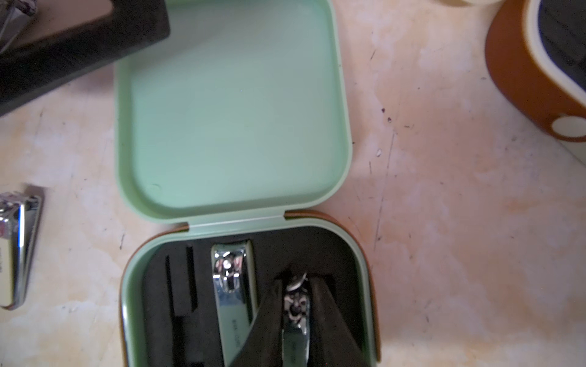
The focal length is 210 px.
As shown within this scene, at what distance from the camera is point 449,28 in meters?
0.112

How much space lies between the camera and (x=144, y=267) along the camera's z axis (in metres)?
0.098

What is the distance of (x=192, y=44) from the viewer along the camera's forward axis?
4.38 inches

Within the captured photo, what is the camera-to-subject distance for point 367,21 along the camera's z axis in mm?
112

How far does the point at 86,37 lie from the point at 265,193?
0.277 ft

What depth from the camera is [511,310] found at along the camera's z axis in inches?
4.26

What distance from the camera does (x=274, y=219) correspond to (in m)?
0.098

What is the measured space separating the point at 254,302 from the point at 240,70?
0.110m

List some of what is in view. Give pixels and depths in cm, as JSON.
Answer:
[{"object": "mint green case", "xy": [233, 105], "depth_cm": 11.0}]

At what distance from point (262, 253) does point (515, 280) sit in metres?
0.134

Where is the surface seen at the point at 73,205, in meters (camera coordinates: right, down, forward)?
(-0.119, 0.013, 0.111)

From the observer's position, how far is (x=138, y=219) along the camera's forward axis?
11.0 centimetres

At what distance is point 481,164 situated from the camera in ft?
0.361

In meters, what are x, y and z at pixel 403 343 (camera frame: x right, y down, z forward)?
(0.058, 0.080, 0.108)

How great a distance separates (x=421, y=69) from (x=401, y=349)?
13.9 cm
